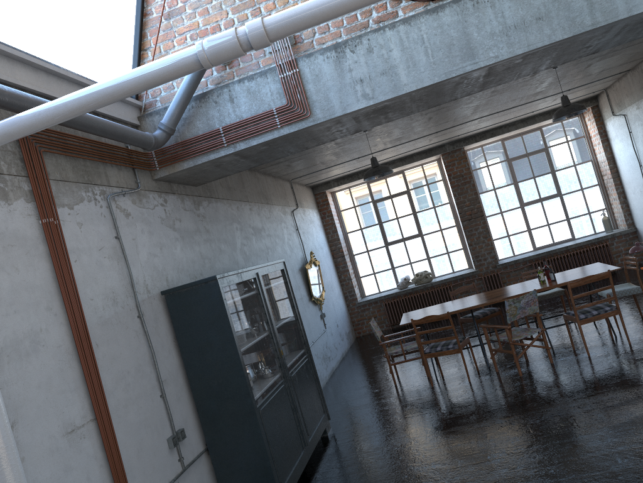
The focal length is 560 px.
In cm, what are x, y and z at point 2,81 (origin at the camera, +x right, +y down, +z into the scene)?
(-224, -112, 391)

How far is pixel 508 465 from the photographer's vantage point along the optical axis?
4824 millimetres

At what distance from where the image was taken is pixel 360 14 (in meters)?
5.34

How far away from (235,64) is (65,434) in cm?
372

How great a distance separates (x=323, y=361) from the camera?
10111 millimetres

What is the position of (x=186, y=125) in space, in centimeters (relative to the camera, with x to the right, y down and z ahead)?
(-136, -117, 561)

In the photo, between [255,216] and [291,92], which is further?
[255,216]

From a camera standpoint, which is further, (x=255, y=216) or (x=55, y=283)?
(x=255, y=216)

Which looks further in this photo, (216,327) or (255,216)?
(255,216)

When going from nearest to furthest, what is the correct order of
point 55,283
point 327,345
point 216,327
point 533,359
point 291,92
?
point 55,283, point 216,327, point 291,92, point 533,359, point 327,345

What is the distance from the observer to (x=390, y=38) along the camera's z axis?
519cm

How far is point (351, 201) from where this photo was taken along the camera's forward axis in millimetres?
14503

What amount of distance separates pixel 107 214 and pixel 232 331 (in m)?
1.48

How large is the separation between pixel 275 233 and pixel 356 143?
2115mm

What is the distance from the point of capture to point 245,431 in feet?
16.5

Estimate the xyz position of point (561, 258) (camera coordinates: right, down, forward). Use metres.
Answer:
(5.45, 0.38, 12.63)

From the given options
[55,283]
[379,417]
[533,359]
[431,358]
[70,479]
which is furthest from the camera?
[431,358]

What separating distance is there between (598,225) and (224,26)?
1102 centimetres

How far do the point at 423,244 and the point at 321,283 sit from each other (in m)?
3.82

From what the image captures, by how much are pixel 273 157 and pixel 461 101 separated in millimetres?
3856

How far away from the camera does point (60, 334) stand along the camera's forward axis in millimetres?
3763

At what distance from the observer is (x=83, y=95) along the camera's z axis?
7.52ft

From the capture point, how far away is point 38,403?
134 inches
